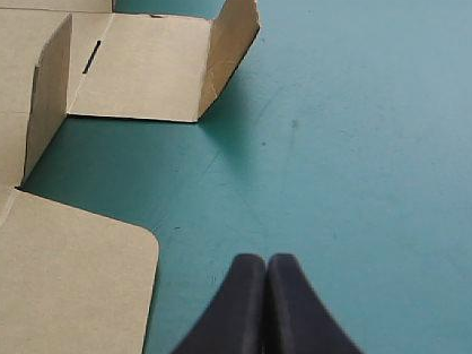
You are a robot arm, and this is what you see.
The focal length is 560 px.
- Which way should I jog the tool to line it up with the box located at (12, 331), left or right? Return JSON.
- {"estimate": "left"}
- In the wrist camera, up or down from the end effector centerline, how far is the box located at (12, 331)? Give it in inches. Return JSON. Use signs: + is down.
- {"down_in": 4.7}
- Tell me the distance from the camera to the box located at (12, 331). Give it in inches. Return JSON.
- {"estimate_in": 11.5}
